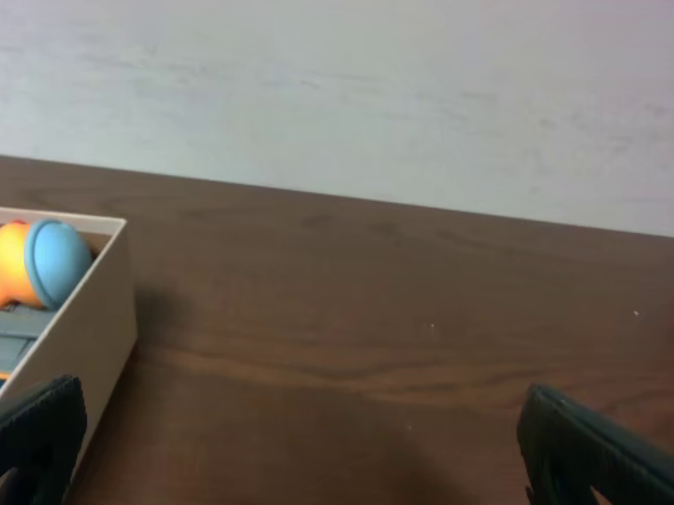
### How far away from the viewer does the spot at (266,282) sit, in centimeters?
~42.5 cm.

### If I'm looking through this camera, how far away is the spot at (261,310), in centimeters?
~39.0 cm.

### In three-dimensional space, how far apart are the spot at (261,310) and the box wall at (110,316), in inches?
~5.6 in.

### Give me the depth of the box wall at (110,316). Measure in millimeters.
~268 mm.

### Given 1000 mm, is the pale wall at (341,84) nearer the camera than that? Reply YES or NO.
YES.

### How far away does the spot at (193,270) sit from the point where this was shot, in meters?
~0.424 m.

